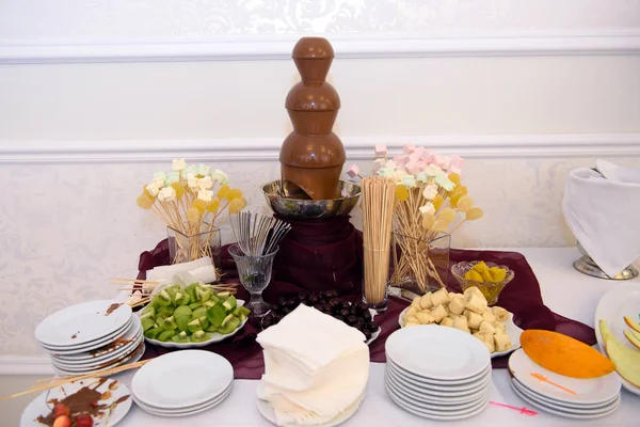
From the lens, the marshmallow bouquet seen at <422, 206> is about one hundred seventy-two centimetres away.
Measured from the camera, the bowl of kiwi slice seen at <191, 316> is one hundred sixty centimetres away.
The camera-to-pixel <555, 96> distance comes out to two hundred three centimetres.
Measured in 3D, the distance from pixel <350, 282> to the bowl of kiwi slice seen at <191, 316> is thirty-seven centimetres.
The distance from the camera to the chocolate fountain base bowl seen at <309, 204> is one hundred seventy-five centimetres.
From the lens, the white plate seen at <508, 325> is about one hundred sixty-four centimetres away.
